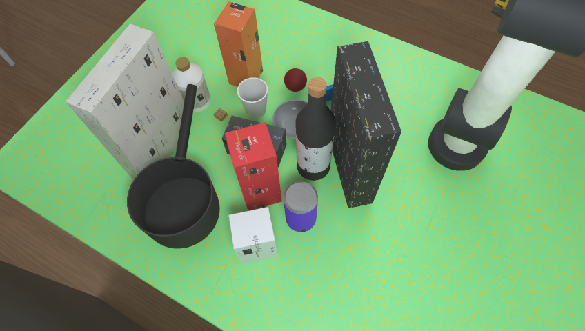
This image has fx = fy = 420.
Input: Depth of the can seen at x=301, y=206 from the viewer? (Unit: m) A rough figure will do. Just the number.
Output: 0.79
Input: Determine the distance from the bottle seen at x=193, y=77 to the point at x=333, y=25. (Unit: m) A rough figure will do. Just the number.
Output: 0.43
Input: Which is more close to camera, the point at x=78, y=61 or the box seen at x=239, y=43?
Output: box seen at x=239, y=43
